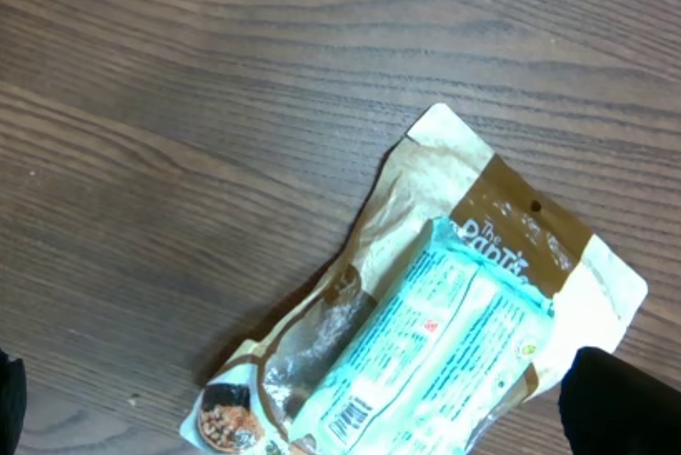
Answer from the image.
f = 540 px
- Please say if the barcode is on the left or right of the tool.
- From what I can see, right.
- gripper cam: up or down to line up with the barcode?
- Needs to go down.
